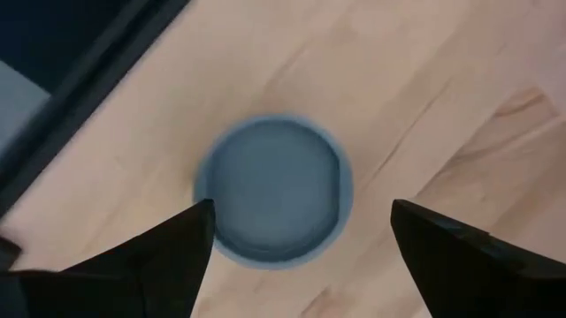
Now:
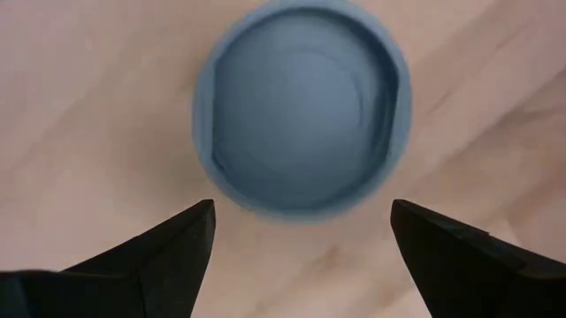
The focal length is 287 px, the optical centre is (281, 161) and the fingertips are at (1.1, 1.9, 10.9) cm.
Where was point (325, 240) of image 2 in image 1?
[316, 283]
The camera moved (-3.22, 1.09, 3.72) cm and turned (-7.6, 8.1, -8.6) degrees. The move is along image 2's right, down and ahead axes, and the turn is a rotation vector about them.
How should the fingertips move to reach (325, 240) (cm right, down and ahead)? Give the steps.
Same point in image 1: (316, 283)
Lens distortion: small
With the camera's turn undone = (316, 283) rotated by (7.6, -8.1, 8.6) degrees = (260, 241)
Shift in x = 260 - 325 = -65 px
Pixels from centre = 260 - 281 = -21 px
Depth = (focal length * move right - pixels from centre * move ahead) / shift = (287 * (-3.22) - (-21) * 3.72) / (-65) = (-924.14 - (-78.12)) / (-65) = -846.02 / (-65) = 13.0 cm
Right of the camera = (x - centre x) * depth / focal length = (325 - 281) * 13.0 / 287 = 2.0 cm
Down from the camera = (y - centre y) * depth / focal length = (240 - 161) * 13.0 / 287 = 3.6 cm
Offset = (right, down, depth) - fingertips = (2.0, 3.6, 13.0) - (1.1, 1.9, 10.9) = (0.9, 1.7, 2.1) cm
Would the fingertips close on that exact spot? no
